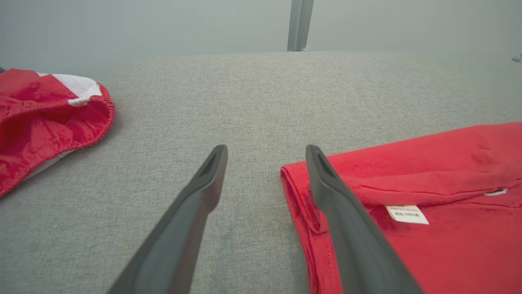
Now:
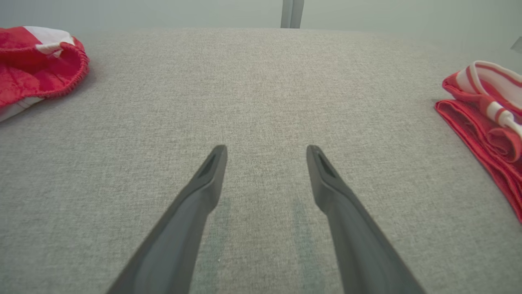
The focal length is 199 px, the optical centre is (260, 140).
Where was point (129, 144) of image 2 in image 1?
[160, 197]
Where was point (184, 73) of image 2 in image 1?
[203, 117]
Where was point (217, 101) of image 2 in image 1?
[235, 149]
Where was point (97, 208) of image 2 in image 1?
hidden
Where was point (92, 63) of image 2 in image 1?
[117, 105]
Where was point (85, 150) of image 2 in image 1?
[121, 204]
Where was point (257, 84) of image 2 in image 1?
[271, 128]
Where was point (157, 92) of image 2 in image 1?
[180, 139]
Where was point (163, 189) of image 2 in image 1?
hidden
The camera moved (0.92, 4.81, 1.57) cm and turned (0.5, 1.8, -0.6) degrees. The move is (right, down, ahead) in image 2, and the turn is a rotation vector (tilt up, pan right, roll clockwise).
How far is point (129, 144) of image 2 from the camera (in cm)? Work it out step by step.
Same point in image 1: (160, 197)
Lens distortion: small
Without the rotation = (160, 197) rotated by (-0.5, -1.8, 0.6) degrees = (151, 199)
Parallax in y = 199 − 144 = 55 px
Pixels from centre = 199 − 140 = 59 px
Depth = (focal length × move down − pixels from centre × move ahead) / parallax = (199 × 4.81 − 59 × 1.57) / 55 = (957.19 − 92.63) / 55 = 864.56 / 55 = 15.7 cm
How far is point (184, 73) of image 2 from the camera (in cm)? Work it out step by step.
Same point in image 1: (203, 117)
Lens distortion: small
Without the rotation = (203, 117) rotated by (-0.5, -1.8, 0.6) degrees = (196, 118)
Parallax in y = 118 − 73 = 45 px
Pixels from centre = 118 − 140 = -22 px
Depth = (focal length × move down − pixels from centre × move ahead) / parallax = (199 × 4.81 − (-22) × 1.57) / 45 = (957.19 − (-34.54)) / 45 = 991.73 / 45 = 22.0 cm
